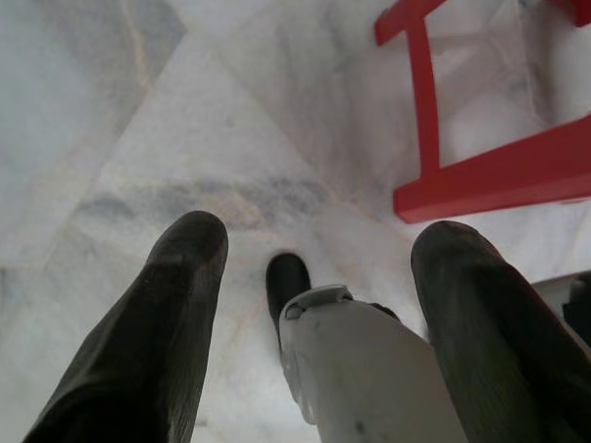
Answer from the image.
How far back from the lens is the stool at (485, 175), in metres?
0.418 metres.

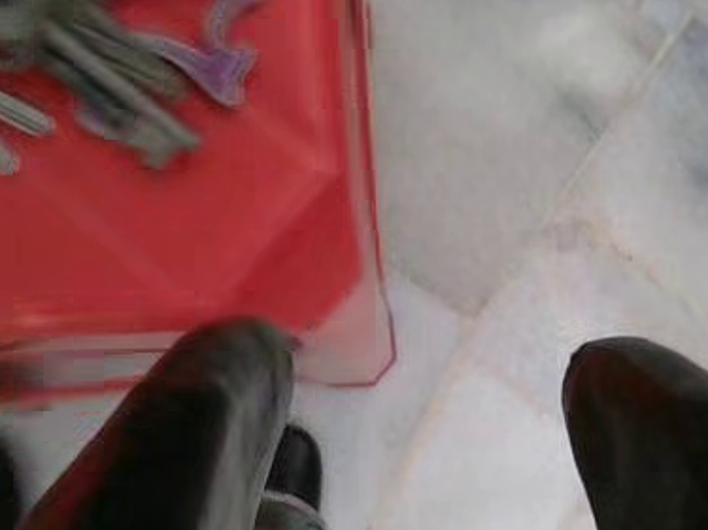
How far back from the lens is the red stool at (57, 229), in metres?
0.194 metres.

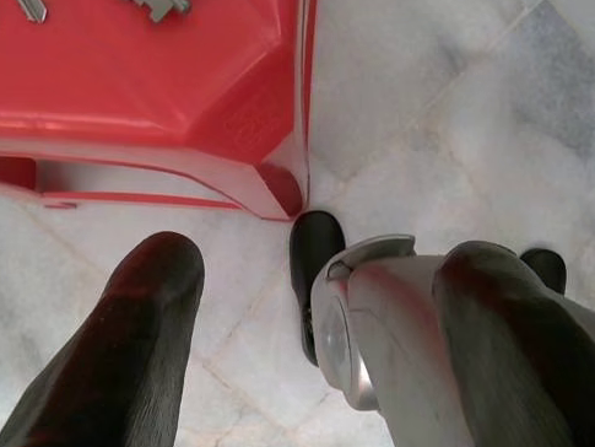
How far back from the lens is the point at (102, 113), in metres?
0.180 metres.

